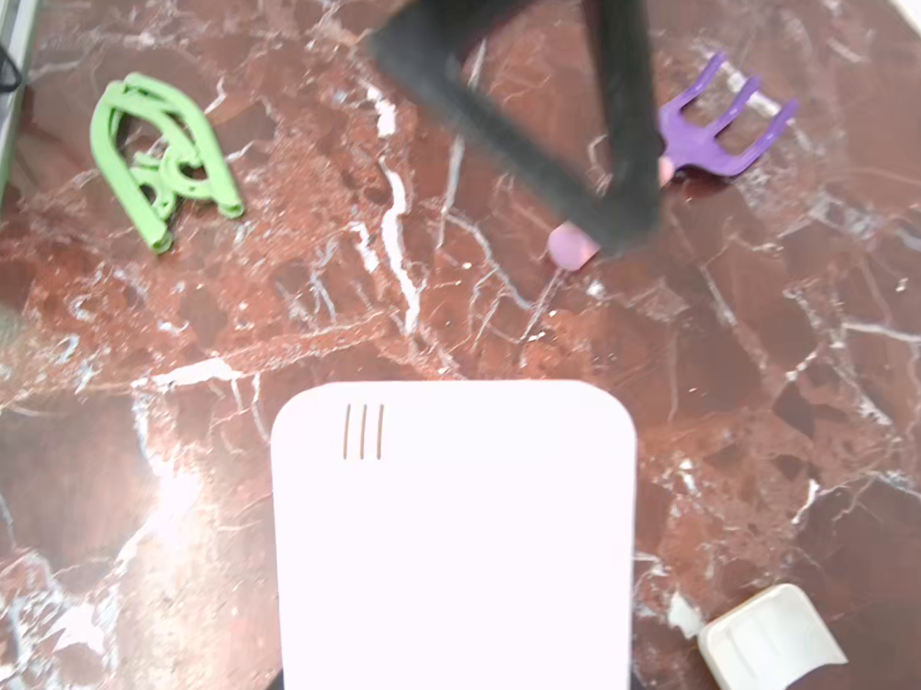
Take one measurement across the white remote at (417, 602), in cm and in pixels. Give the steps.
Actual span ~ 5.2 cm
Edges: (279, 602), (631, 602)
Span in the image = 631 - 279 = 352 px
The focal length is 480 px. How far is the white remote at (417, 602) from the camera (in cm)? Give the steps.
Distance from the camera = focal length * actual span / span in the image = 480 * 5.2 / 352 = 7.1 cm
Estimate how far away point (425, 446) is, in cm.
6.9
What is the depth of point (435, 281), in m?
0.28
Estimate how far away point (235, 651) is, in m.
0.21
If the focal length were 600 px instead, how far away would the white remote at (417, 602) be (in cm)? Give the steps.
Distance from the camera = focal length * actual span / span in the image = 600 * 5.2 / 352 = 8.9 cm
